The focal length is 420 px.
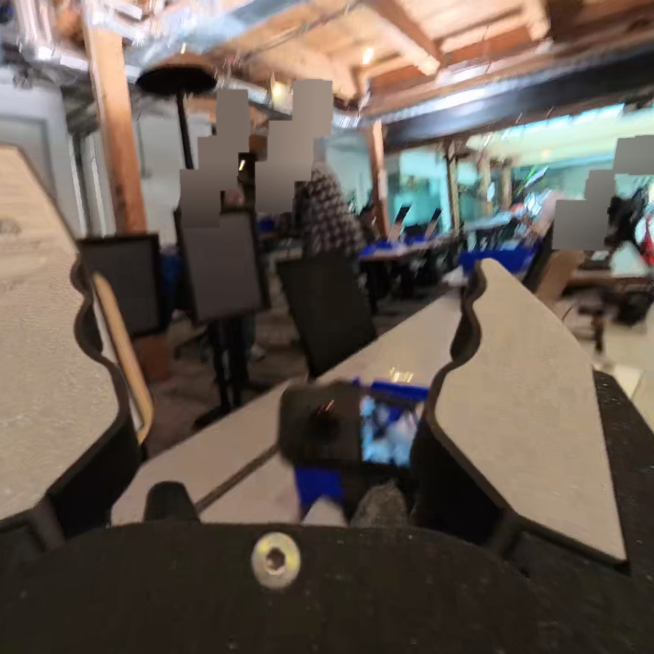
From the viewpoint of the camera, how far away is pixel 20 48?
2368mm

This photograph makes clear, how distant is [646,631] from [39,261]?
54.7 centimetres

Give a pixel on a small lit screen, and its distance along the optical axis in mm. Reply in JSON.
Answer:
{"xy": [388, 432], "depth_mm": 241}

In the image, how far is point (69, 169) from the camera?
3665 millimetres

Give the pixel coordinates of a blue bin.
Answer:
(394,390)

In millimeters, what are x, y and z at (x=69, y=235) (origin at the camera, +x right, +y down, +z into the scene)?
(-333, -121, 485)

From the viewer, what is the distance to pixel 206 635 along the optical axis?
0.048 m

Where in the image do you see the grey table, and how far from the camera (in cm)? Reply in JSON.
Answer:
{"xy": [402, 342], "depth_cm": 139.2}

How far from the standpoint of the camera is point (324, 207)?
2.708 metres

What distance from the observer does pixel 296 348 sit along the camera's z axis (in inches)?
151.84

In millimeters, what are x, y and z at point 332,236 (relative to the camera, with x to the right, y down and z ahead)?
(7, -646, 2770)

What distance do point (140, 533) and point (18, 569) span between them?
0.015 meters

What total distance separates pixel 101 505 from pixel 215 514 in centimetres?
54.6

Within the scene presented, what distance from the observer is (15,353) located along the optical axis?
77mm

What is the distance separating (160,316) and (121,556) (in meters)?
1.257

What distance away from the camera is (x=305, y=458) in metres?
0.228

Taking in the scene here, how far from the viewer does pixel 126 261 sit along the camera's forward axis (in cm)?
110.2
